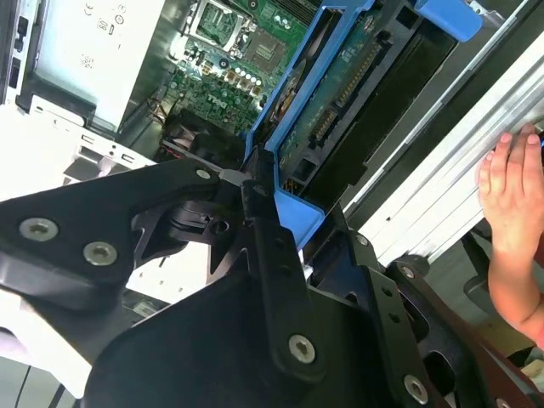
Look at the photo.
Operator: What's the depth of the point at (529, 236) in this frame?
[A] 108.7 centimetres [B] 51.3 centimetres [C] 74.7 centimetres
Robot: [B] 51.3 centimetres
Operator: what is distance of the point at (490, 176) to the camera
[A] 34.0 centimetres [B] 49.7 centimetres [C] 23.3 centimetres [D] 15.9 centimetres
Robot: [B] 49.7 centimetres
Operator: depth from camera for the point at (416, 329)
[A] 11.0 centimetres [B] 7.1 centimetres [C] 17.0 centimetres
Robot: [A] 11.0 centimetres
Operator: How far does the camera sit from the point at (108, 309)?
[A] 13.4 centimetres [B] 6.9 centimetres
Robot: [B] 6.9 centimetres
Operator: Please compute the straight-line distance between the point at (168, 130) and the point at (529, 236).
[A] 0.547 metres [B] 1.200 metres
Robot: [A] 0.547 metres
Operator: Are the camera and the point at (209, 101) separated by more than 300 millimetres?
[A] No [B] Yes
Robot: [B] Yes
